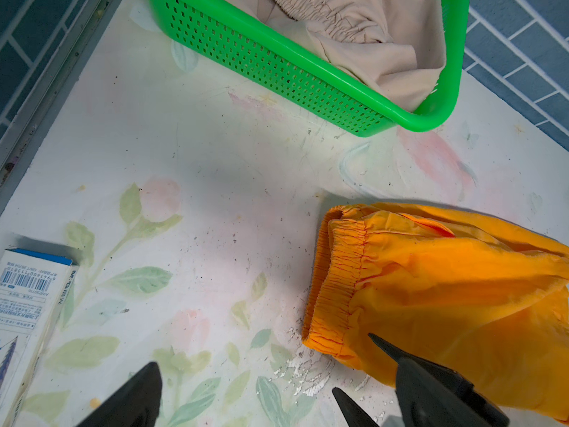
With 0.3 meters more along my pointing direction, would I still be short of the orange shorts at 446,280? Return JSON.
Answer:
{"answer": false}
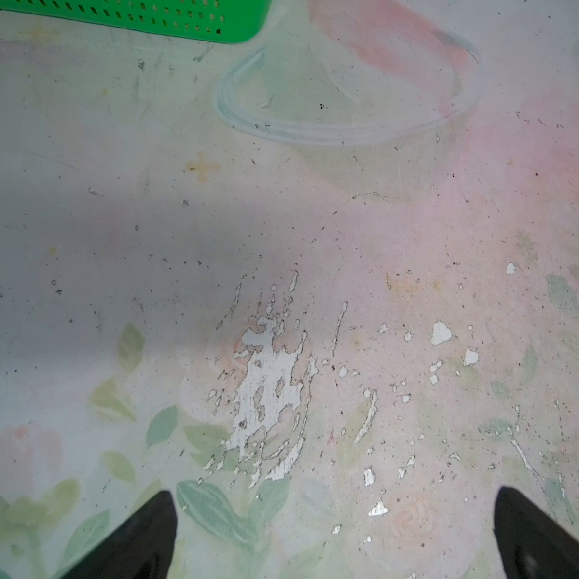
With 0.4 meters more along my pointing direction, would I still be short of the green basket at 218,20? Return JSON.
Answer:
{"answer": false}
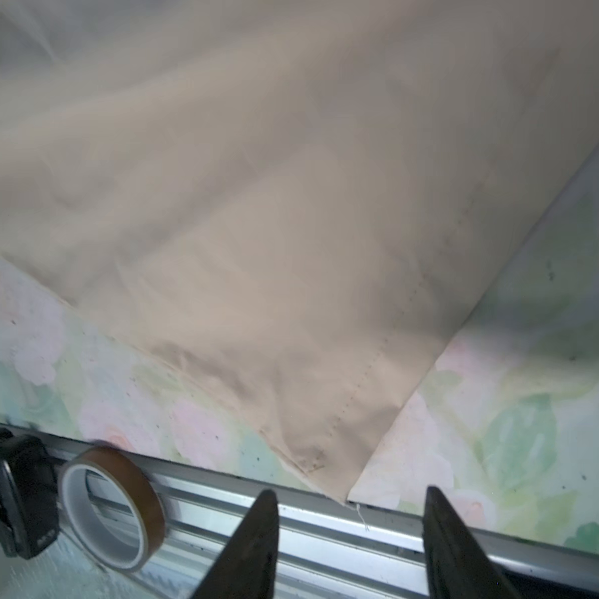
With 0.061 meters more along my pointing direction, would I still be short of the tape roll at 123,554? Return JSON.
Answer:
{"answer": true}
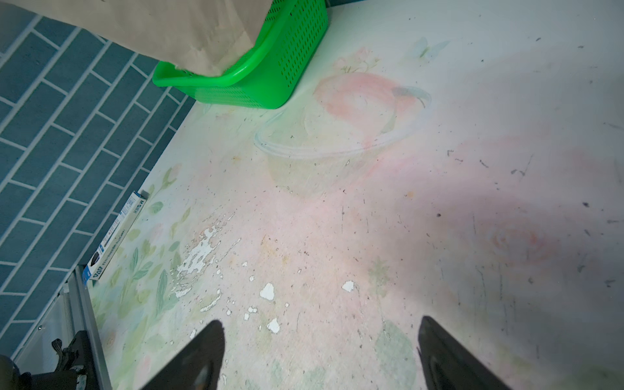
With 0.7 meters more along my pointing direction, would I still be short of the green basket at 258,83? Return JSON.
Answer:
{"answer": false}
